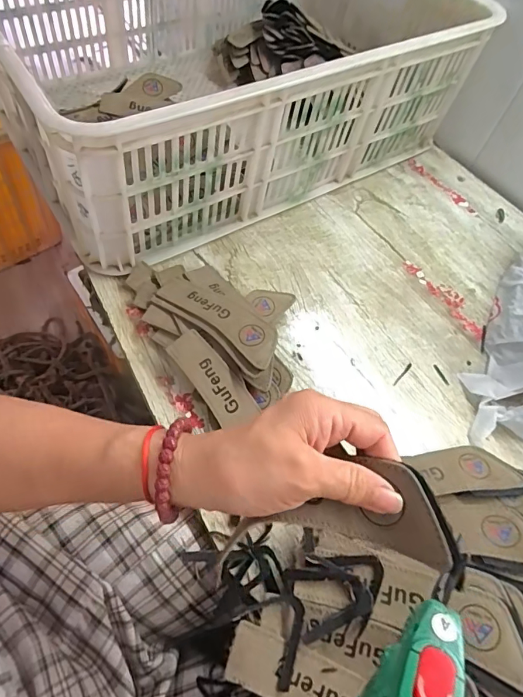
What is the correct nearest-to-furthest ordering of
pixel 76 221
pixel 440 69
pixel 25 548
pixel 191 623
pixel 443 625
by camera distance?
pixel 443 625 → pixel 25 548 → pixel 191 623 → pixel 76 221 → pixel 440 69

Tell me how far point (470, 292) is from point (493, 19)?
0.36m

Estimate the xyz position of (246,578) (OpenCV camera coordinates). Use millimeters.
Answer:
(-14, 179, 368)

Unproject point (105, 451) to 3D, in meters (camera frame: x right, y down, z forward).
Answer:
(-0.089, 0.057, 0.249)

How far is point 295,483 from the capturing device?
0.23 meters

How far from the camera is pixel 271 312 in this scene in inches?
19.17

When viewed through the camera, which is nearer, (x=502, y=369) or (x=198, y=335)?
(x=198, y=335)

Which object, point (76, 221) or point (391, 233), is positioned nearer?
point (76, 221)

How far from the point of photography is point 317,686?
33.8cm

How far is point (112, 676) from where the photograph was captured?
0.34m

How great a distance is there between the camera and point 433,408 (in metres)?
0.48

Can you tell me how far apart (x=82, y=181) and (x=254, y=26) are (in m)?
0.57

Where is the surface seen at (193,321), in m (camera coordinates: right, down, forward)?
(-0.072, -0.030, 0.454)

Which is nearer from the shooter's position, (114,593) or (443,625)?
(443,625)

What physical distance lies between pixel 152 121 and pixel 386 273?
0.35m

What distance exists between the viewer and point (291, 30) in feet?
2.27

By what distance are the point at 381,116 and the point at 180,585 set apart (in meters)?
0.59

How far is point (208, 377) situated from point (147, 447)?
0.595 feet

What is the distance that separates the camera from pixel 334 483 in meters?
0.23

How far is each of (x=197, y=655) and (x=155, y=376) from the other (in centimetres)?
24.0

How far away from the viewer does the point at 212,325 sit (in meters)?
0.44

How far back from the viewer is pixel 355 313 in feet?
1.73

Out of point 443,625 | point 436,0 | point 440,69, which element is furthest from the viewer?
point 436,0
